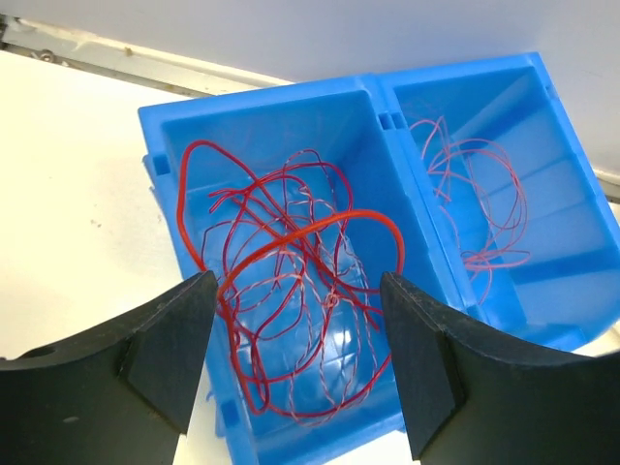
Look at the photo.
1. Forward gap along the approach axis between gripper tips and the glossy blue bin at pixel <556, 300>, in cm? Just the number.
8.4
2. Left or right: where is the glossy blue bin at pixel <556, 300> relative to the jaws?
right
